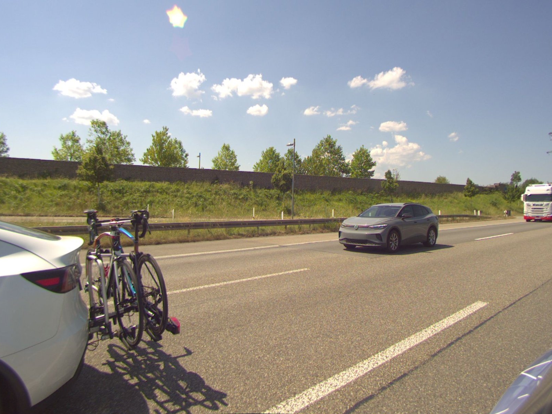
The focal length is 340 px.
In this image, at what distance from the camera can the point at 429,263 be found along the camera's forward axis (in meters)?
9.09

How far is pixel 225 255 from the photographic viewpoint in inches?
395

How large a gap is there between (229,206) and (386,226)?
26.3 meters

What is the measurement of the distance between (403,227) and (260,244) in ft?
16.5

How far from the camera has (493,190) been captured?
252 feet

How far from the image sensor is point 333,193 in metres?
48.5

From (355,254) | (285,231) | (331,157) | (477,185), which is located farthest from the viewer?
(477,185)

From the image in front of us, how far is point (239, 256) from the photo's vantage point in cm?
995

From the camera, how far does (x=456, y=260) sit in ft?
31.7

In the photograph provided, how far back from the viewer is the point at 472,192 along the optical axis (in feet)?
207

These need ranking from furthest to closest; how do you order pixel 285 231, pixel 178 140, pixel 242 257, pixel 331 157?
pixel 178 140, pixel 331 157, pixel 285 231, pixel 242 257

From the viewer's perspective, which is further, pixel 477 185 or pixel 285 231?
pixel 477 185

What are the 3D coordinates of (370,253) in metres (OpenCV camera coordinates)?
(2.87, 1.38, 10.70)

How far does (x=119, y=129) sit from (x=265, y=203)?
32486 mm

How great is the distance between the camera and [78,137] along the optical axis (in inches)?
2051

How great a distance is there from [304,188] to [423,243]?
1304 inches

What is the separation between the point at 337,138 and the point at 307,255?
51.4 m

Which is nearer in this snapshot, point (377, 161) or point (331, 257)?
point (331, 257)

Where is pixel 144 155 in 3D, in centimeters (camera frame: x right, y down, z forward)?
(-1463, -548, 3725)

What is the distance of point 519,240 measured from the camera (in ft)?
50.3

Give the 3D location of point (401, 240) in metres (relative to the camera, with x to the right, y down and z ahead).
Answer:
(4.13, 1.07, 11.63)

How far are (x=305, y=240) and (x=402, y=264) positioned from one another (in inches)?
228

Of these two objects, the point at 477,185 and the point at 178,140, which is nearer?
the point at 178,140
